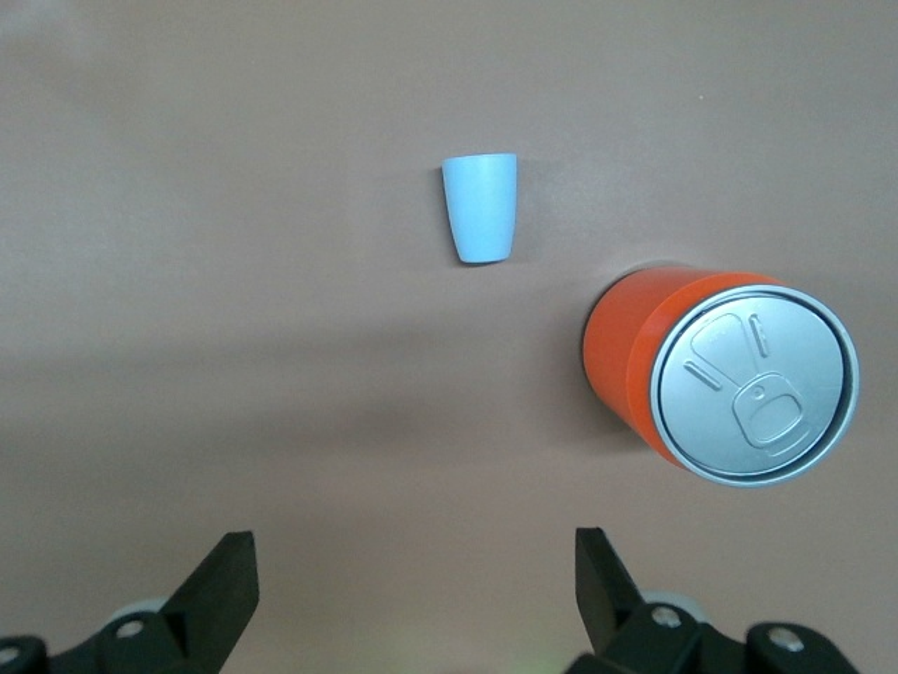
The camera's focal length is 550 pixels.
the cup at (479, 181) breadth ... 6.9 cm
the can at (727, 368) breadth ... 16.5 cm
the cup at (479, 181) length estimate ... 10.8 cm
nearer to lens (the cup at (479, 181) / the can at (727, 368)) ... The can
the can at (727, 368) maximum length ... 24.9 cm
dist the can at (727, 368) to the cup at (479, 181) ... 28.5 cm
